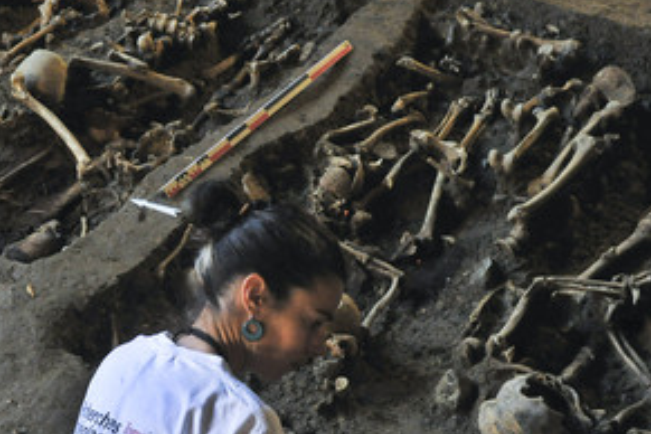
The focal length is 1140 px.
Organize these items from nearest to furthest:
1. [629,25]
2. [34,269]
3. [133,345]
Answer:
[133,345], [34,269], [629,25]

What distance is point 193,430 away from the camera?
2.06 metres

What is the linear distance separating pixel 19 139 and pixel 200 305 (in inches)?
126

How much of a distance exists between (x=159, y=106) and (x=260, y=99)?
0.59 metres

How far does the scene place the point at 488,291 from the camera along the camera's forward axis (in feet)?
13.5

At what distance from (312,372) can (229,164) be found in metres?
1.05

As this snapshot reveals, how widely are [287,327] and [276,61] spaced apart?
3.29 metres

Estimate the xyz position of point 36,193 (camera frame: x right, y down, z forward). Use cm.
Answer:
(-132, -11, 509)

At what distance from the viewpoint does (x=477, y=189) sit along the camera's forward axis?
4718 mm

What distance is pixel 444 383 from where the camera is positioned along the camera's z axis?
3690 millimetres

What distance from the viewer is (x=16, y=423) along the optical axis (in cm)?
333

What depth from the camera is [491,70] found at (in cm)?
535

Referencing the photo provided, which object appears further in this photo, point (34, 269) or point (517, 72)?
point (517, 72)

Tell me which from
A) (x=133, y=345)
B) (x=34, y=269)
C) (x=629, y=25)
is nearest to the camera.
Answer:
(x=133, y=345)

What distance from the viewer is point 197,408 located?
2.07 m

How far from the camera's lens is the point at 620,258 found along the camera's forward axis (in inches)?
167

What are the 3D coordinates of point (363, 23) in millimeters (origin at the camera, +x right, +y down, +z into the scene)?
(167, -903, 5469)

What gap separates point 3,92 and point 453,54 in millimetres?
2129

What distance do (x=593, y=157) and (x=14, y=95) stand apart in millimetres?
2604

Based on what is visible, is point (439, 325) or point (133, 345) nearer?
point (133, 345)

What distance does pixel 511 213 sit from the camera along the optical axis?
426 cm

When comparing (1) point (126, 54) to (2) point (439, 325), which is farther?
(1) point (126, 54)

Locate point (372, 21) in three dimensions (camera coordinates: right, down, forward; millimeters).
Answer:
(209, -913, 5475)
